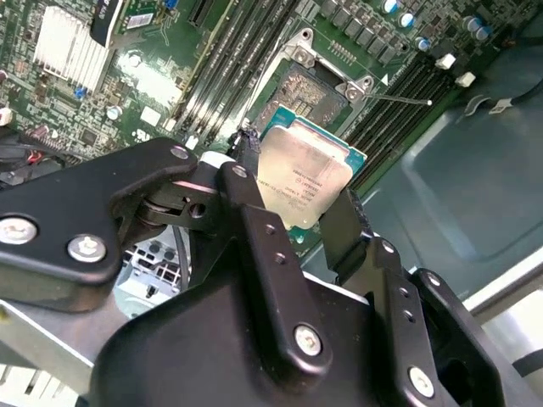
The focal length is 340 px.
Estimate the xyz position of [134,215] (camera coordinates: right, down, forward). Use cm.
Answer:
(-4.1, 0.5, 10.2)

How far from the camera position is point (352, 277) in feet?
0.395

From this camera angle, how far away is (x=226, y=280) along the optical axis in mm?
78

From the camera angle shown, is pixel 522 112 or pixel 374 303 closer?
pixel 374 303

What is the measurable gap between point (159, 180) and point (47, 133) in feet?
0.794

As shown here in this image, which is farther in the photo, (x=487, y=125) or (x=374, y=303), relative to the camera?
(x=487, y=125)

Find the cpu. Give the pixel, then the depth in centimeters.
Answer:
(303, 172), 15.0 centimeters

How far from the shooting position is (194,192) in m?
0.103

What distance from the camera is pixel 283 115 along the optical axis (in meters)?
0.142

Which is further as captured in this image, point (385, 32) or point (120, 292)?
point (120, 292)

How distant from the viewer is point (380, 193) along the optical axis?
0.281m

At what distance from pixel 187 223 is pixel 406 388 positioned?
0.244 feet

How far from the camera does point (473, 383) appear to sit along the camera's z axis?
8.7cm

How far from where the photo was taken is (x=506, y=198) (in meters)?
0.176

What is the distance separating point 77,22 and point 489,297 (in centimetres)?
29.2

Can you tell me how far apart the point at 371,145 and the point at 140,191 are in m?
0.221

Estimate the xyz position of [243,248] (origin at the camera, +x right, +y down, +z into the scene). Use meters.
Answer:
(-0.007, 0.012, 0.084)

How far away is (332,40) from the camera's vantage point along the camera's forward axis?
0.233 m
